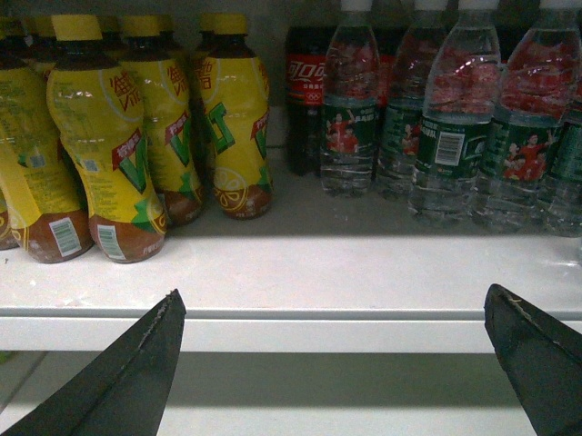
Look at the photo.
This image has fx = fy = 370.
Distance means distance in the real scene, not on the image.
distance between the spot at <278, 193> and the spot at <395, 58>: 8 inches.
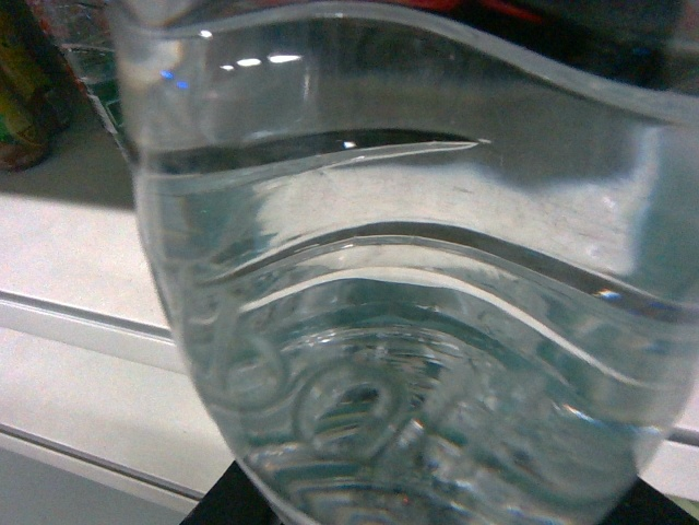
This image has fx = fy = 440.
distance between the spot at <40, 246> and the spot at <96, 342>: 5 inches.
